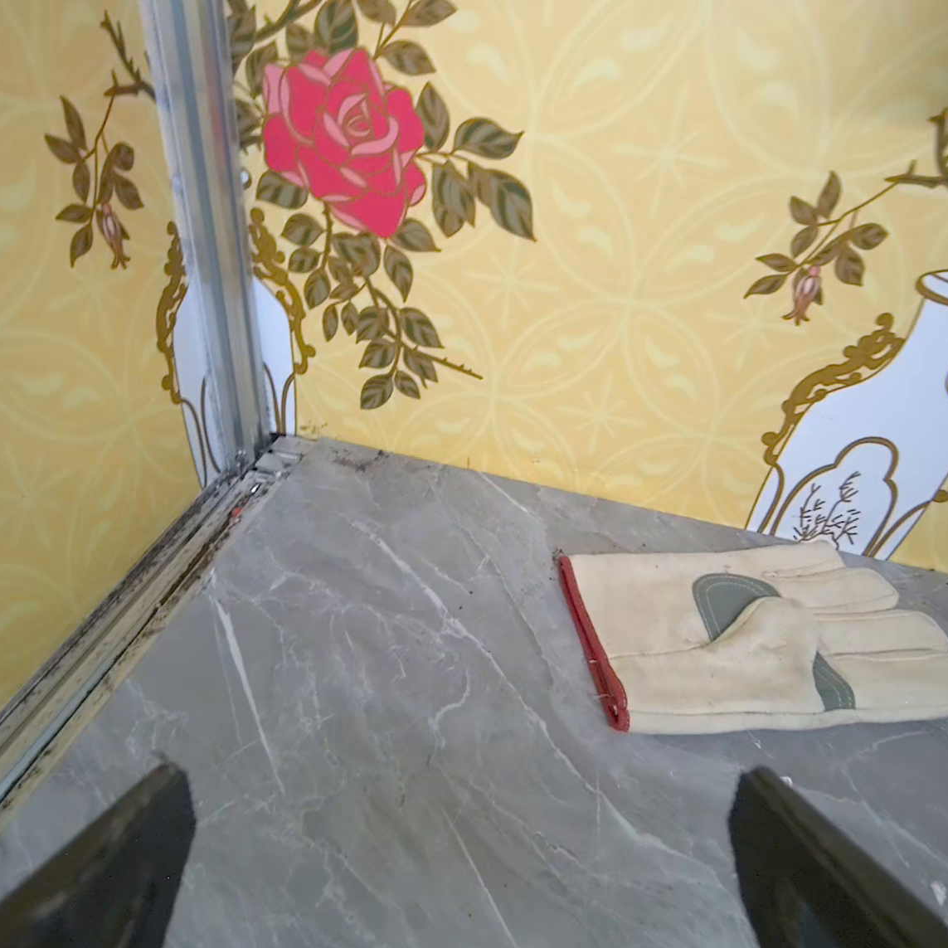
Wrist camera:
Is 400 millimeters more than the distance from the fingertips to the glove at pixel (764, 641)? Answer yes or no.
Yes
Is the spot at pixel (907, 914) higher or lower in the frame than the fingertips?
Lower
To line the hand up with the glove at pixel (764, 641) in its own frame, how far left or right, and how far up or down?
Right by 197 millimeters, then down by 155 millimeters
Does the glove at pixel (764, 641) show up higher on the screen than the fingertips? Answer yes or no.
Yes
